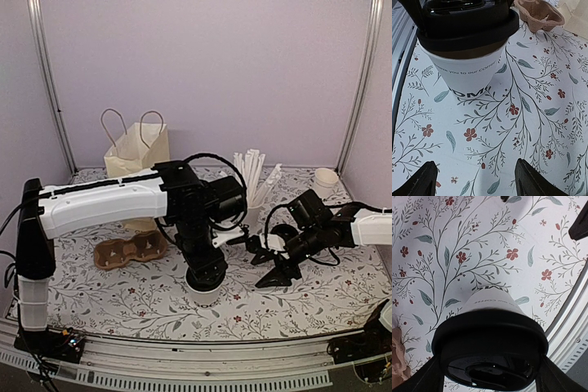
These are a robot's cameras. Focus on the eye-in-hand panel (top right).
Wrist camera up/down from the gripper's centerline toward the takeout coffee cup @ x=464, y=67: Up.
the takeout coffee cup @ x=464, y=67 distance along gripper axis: 5.2 cm.
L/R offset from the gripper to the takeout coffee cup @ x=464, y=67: Left 0.8 cm.
